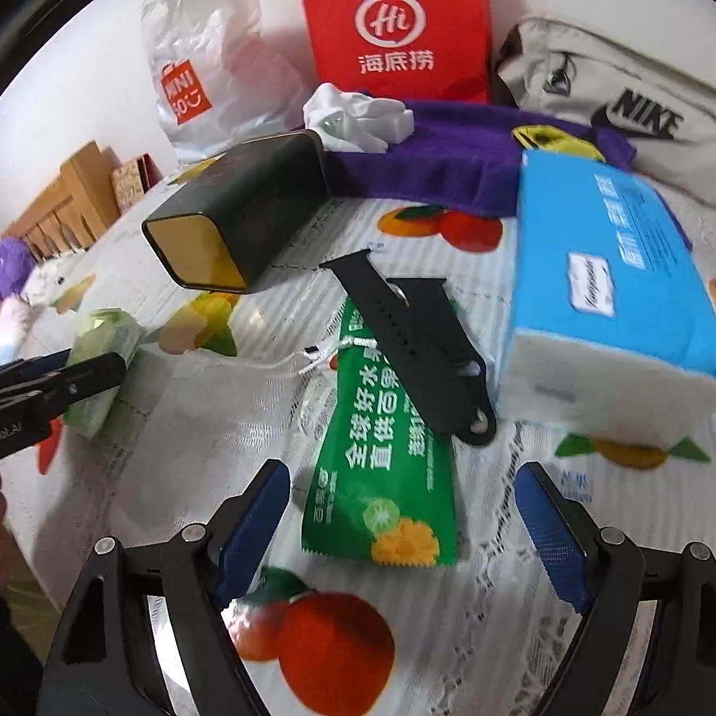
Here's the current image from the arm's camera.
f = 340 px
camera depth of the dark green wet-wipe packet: 11.3 centimeters.
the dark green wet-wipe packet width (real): 4.9 centimeters.
